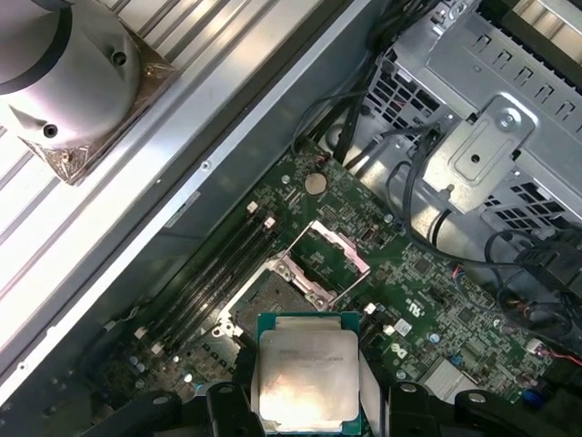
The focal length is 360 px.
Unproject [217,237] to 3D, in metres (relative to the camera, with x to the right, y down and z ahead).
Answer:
(-0.065, 0.013, 0.331)

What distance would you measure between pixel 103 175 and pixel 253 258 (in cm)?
17.9

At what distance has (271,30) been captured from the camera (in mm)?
371

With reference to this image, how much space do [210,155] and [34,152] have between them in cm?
27.5

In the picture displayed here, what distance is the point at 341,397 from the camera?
0.152 metres

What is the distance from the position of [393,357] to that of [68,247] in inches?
13.04

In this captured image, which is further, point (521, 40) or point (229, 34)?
point (229, 34)

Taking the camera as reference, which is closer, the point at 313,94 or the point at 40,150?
the point at 313,94

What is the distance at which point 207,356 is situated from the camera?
32.3cm

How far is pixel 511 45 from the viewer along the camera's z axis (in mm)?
256

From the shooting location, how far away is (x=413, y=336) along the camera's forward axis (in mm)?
323

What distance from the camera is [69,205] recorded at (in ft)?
1.187

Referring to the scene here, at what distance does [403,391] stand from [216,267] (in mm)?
241

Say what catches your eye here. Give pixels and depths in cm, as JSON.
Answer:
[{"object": "cpu cover", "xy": [330, 252], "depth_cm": 33.0}]

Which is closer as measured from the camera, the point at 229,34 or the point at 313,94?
the point at 313,94

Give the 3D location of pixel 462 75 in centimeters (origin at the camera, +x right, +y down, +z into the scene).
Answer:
(12.4, -10.6, 25.6)

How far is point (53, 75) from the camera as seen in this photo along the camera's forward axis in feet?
0.907

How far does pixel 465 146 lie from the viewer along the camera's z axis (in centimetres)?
25.2
